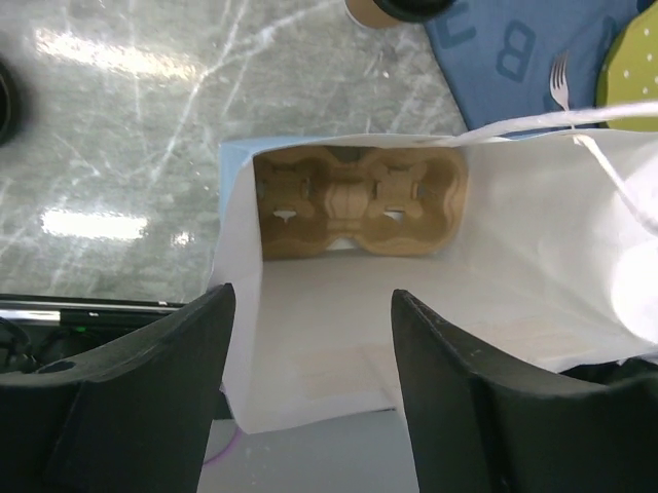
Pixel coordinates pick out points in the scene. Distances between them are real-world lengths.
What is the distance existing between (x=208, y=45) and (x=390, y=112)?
18.4 cm

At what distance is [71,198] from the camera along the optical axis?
35.0 cm

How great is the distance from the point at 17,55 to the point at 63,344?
23.7 cm

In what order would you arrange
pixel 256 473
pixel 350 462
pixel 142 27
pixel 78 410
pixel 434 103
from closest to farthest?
pixel 78 410, pixel 142 27, pixel 434 103, pixel 256 473, pixel 350 462

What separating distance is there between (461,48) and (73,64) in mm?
356

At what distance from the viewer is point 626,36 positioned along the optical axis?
17.69 inches

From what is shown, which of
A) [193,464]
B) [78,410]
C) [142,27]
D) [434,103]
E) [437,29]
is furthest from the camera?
[434,103]

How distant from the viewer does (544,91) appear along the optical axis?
0.449 m

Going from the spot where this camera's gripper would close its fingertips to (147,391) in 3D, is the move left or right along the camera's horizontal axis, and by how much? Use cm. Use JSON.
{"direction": "left", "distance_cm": 3.0}

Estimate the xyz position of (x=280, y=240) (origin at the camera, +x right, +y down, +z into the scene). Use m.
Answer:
(-0.044, -0.008, 0.371)

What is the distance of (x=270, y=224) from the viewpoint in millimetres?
371

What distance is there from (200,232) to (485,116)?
32.3cm

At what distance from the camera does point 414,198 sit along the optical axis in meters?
0.364

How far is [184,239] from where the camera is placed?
386 millimetres

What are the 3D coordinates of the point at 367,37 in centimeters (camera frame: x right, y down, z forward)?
(3.9, -20.5, 38.6)

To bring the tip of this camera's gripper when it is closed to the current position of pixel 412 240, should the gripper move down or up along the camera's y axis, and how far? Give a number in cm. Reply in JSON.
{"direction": "up", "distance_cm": 2.5}

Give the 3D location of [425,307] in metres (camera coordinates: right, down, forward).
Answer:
(0.029, 0.018, 0.121)

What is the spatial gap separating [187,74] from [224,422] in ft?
1.173

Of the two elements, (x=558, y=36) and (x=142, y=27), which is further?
(x=558, y=36)

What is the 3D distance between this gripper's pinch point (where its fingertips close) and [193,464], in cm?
6.5

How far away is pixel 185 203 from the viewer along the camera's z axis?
0.378m

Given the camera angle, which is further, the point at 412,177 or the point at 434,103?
the point at 434,103

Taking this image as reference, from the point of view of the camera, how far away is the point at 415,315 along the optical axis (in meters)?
0.114

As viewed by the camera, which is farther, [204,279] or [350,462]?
[350,462]

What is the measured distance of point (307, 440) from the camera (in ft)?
1.578

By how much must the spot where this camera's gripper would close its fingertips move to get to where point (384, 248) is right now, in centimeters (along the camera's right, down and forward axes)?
(5.8, -1.9, 22.2)

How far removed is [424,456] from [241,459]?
42.6cm
